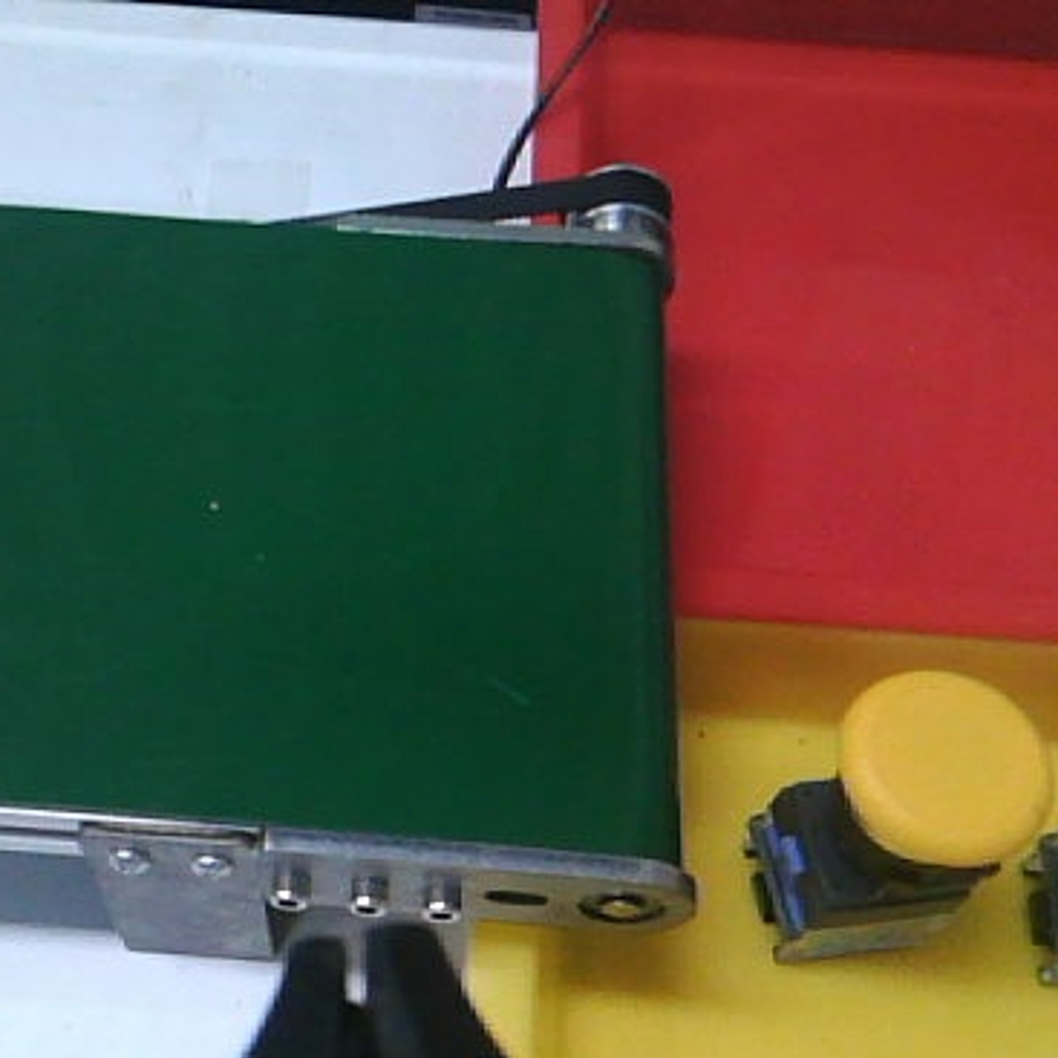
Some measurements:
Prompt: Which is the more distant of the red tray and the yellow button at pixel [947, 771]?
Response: the red tray

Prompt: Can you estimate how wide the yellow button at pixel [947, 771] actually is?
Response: 3.7 centimetres

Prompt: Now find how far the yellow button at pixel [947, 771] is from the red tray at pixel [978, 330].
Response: 20.0 centimetres

